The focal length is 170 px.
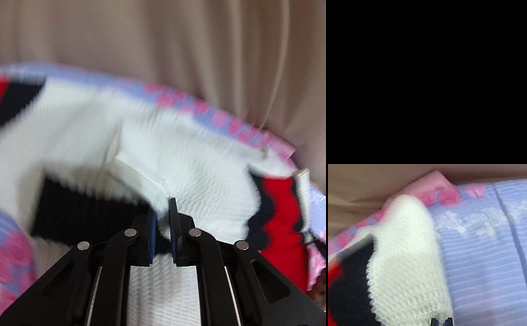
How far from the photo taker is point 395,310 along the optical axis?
123mm

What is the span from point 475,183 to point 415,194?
10.6 centimetres

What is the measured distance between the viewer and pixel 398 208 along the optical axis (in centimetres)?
19.1

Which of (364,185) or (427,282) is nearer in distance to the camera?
(427,282)

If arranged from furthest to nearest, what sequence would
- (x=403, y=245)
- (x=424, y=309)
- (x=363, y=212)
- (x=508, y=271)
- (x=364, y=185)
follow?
(x=363, y=212) > (x=364, y=185) > (x=403, y=245) > (x=508, y=271) > (x=424, y=309)

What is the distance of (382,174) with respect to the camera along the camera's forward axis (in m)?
0.27

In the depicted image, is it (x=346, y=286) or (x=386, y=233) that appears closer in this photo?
(x=346, y=286)

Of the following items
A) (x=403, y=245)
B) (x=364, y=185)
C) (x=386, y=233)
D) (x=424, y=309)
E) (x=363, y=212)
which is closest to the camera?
(x=424, y=309)

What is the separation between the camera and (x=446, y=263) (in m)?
0.17

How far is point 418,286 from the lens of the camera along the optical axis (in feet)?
0.41

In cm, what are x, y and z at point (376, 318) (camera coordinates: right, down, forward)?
(-4.2, 5.7, 12.7)

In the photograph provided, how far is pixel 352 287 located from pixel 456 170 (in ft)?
0.76

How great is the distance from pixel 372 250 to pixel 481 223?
0.12 meters

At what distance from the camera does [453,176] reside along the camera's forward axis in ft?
0.92

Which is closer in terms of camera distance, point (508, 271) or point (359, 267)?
point (508, 271)

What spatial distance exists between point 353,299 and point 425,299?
74 mm

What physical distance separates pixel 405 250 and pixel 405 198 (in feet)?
0.23

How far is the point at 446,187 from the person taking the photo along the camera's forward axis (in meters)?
0.28

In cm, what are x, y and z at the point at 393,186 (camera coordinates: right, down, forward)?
(-6.2, -10.6, 29.7)

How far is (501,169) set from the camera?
257 millimetres

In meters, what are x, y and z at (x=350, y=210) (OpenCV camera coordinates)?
(-0.157, -0.076, 0.329)

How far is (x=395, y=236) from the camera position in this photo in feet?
0.56

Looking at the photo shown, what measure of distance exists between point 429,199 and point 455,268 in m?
0.16
